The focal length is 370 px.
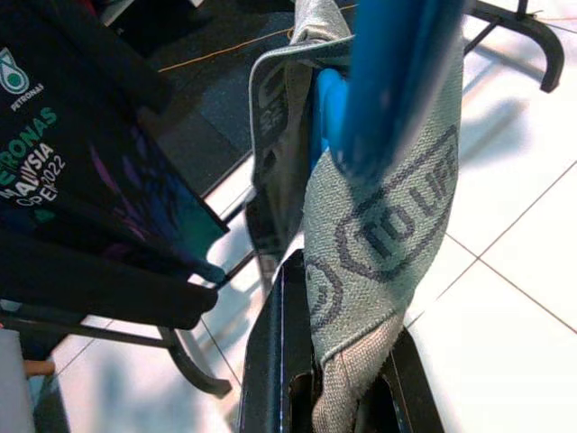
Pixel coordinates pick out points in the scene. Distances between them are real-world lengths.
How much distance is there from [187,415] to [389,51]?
0.960 m

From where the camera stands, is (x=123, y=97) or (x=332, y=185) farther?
(x=123, y=97)

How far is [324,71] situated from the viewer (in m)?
0.097

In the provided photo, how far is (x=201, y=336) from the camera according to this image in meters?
0.917

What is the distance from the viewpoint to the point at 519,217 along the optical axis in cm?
73.9

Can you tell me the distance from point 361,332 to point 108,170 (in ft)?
1.865

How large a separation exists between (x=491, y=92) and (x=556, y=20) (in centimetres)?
24.8

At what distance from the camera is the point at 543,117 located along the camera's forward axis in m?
0.804

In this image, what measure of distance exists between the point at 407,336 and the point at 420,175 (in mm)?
33

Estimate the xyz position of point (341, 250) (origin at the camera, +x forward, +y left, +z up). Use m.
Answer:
(0.064, -0.010, -0.007)

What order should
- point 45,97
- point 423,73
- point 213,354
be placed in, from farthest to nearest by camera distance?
point 213,354, point 45,97, point 423,73

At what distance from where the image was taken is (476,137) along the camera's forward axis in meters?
0.842

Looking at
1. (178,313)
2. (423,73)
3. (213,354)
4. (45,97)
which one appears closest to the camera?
(423,73)

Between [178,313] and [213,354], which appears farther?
[213,354]

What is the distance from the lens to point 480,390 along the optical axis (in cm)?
64.5

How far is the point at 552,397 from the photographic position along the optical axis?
60.6 centimetres

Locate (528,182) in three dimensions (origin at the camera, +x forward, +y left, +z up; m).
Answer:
(0.760, -0.507, 0.060)

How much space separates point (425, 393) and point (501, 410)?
721 mm

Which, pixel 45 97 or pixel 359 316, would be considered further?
pixel 45 97

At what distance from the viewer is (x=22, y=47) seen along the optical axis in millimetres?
440

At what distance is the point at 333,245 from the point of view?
0.065 meters

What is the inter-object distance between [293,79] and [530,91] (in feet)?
3.130

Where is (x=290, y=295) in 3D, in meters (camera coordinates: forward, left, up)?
(0.073, -0.001, -0.017)
